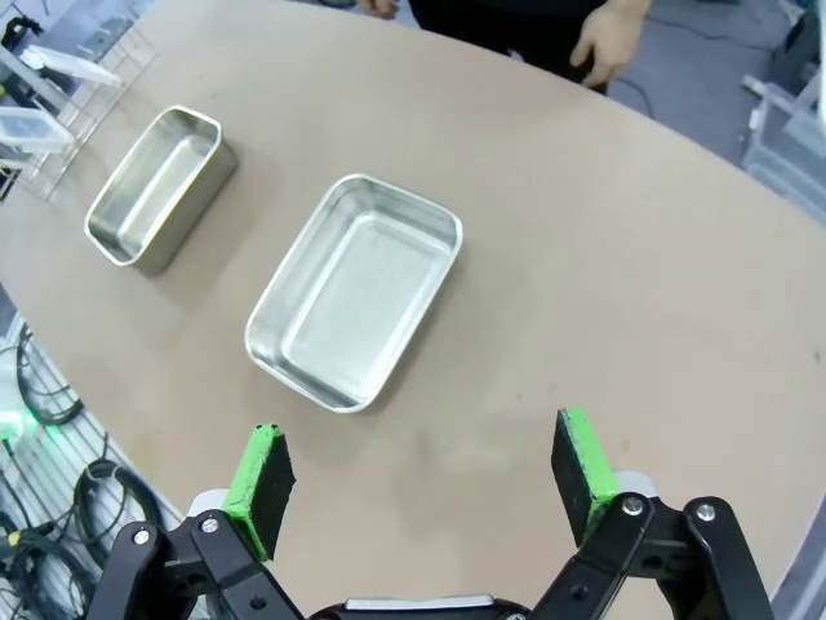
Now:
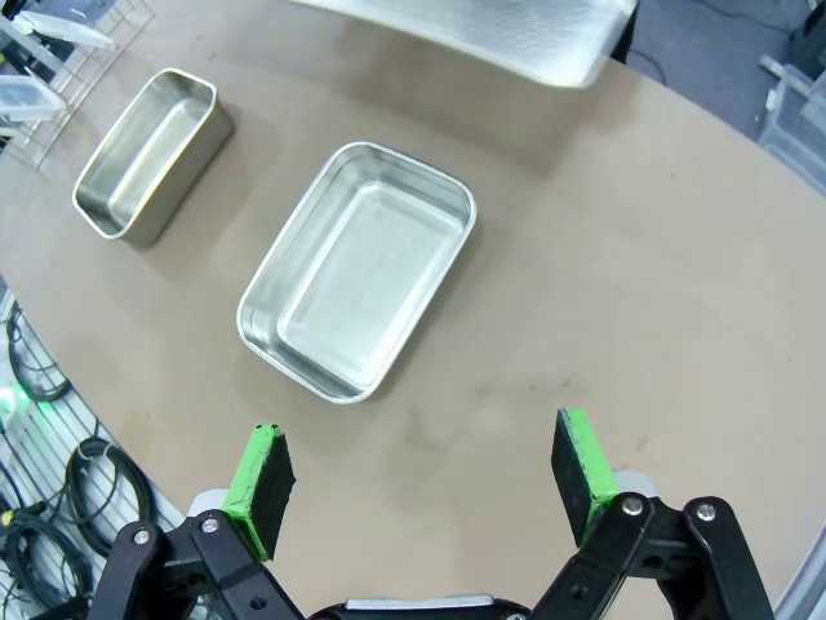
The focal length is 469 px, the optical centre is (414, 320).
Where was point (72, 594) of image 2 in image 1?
[80, 614]
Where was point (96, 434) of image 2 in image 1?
[104, 456]
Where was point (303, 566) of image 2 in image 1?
[308, 572]
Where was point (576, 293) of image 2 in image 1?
[558, 308]
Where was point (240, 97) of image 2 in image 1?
[243, 135]
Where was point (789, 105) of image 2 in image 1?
[772, 123]
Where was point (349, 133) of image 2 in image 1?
[345, 167]
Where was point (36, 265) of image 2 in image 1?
[47, 291]
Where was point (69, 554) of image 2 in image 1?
[76, 574]
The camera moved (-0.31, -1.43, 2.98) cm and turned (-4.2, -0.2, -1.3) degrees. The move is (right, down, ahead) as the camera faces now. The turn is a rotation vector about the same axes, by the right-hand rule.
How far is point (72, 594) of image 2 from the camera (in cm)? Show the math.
Same point in image 1: (80, 614)
Lens distortion: too large to triangulate
Estimated depth ~ 51.1 cm
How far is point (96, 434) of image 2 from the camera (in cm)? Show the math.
Same point in image 1: (104, 456)
Lens distortion: too large to triangulate
Estimated depth ~ 56.4 cm
